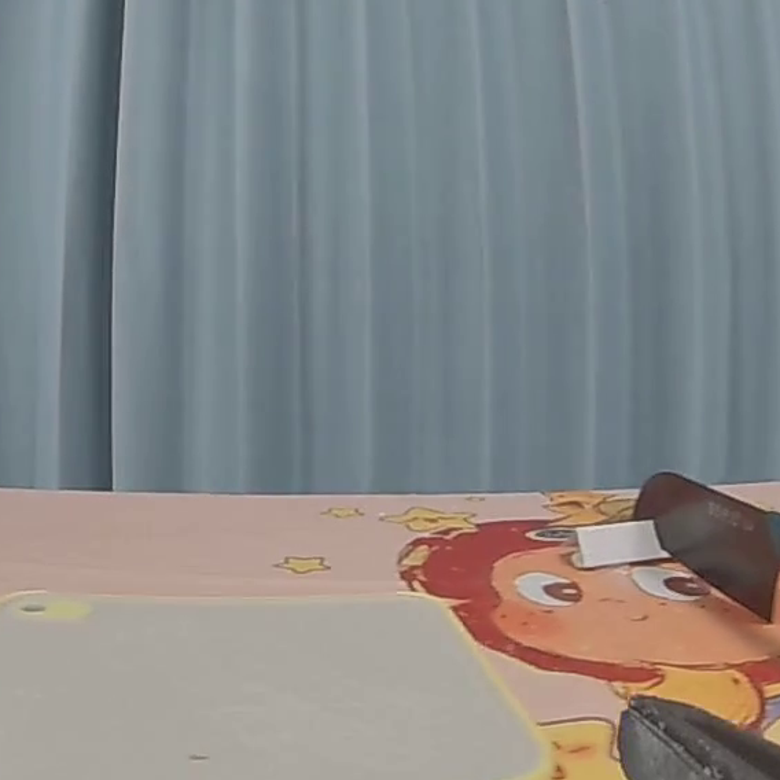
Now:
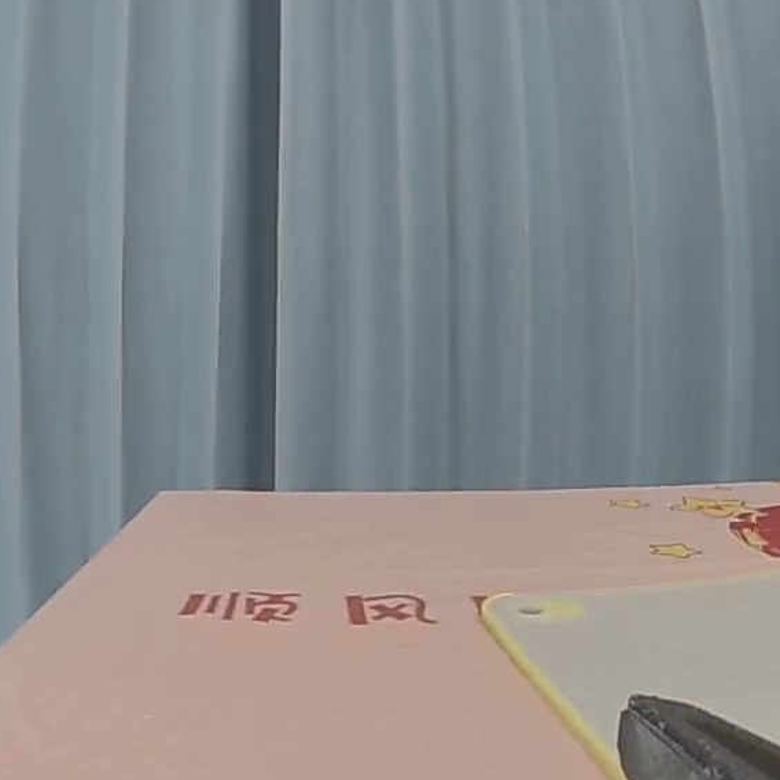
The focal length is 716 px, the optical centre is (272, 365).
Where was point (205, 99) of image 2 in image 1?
[54, 108]
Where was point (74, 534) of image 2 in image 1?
out of view
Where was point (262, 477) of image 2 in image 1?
[102, 476]
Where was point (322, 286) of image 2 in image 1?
[161, 288]
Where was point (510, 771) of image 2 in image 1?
out of view
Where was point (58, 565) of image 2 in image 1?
out of view
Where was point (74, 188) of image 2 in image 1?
out of view
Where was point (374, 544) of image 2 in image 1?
[19, 539]
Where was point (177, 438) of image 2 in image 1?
[30, 438]
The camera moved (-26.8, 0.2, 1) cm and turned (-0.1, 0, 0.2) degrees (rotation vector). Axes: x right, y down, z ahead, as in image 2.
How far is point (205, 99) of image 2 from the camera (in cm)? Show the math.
Match in image 1: (54, 108)
Lens distortion: too large to triangulate
Depth by eye: about 117.1 cm
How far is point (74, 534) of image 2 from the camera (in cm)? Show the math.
Match in image 1: out of view, so can't triangulate
Depth by eye: about 123.0 cm
